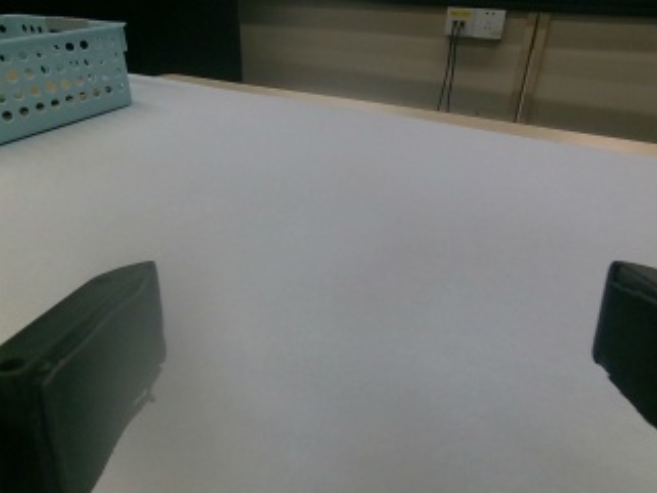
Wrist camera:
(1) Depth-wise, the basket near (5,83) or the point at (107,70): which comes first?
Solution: the basket near (5,83)
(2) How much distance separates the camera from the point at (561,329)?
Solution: 20.1 cm
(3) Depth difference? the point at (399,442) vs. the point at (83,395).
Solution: 9.4 cm
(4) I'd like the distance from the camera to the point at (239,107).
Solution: 48.9 cm
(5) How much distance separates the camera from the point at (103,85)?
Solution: 46.7 cm
